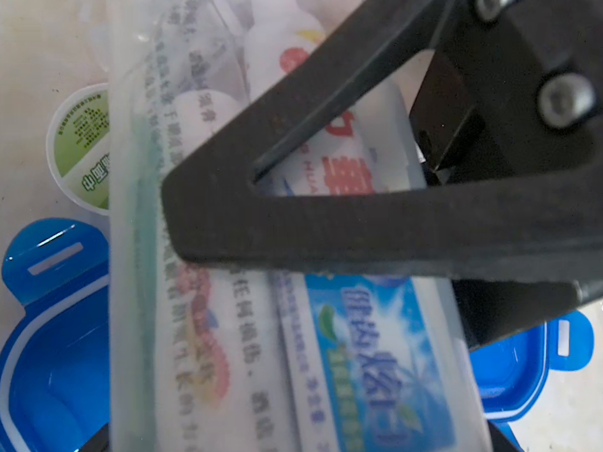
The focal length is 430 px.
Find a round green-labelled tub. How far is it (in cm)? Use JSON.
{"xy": [82, 150], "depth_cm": 16.0}
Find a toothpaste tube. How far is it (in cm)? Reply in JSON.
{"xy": [375, 370], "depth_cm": 6.6}
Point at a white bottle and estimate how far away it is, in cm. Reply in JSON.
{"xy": [270, 32], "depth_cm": 9.0}
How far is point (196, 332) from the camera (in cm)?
6.7
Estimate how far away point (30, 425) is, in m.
0.15
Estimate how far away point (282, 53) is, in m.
0.09
